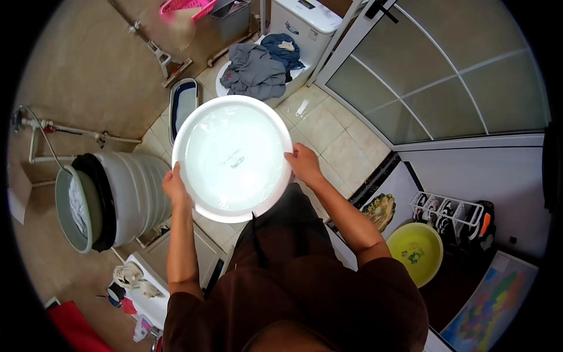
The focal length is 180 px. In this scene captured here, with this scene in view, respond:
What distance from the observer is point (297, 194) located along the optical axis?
0.788 m

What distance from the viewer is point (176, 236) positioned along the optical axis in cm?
36.1

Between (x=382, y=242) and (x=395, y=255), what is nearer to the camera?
(x=382, y=242)

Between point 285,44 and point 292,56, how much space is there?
0.241 ft

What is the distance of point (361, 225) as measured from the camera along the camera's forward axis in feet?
1.135

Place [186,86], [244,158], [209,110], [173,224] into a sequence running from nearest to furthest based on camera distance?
[173,224] → [209,110] → [244,158] → [186,86]

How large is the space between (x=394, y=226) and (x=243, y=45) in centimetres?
191.7

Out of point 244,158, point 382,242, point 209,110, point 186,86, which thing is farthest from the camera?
point 186,86

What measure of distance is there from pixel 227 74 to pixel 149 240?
52.33 inches

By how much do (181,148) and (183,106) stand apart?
93.2cm

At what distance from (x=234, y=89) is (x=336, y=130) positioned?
0.856 metres

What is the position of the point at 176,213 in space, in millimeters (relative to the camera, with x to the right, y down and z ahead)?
(-265, 118, 385)

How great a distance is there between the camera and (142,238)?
1034mm

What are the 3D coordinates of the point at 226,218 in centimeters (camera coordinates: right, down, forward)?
(-14.9, 14.2, 45.8)

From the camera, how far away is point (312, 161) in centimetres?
41.6

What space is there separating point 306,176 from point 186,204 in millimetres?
308

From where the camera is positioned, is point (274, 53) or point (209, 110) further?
point (274, 53)

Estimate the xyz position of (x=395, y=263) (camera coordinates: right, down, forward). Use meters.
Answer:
(0.225, 0.191, 0.266)

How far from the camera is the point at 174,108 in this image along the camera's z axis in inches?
46.51

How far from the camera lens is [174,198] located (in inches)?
15.59

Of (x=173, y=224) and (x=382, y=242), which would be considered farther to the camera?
(x=173, y=224)

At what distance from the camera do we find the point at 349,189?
4.592 feet

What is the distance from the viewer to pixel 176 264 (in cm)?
32.6
